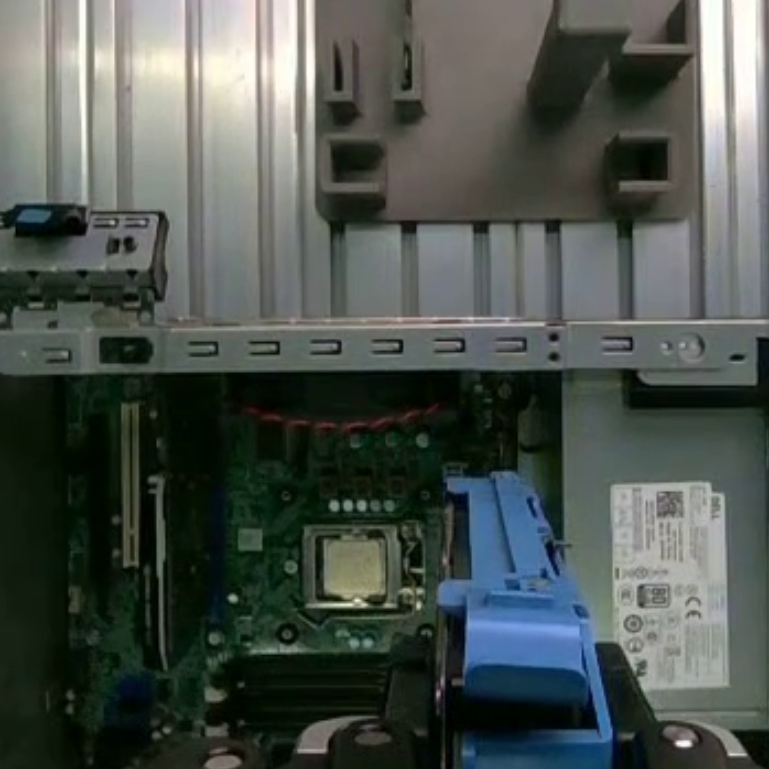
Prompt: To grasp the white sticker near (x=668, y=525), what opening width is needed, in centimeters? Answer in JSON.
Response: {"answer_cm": 4.2}

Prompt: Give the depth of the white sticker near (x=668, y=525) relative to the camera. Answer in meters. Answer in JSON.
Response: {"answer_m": 0.324}

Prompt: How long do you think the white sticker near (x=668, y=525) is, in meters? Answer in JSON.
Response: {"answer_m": 0.077}

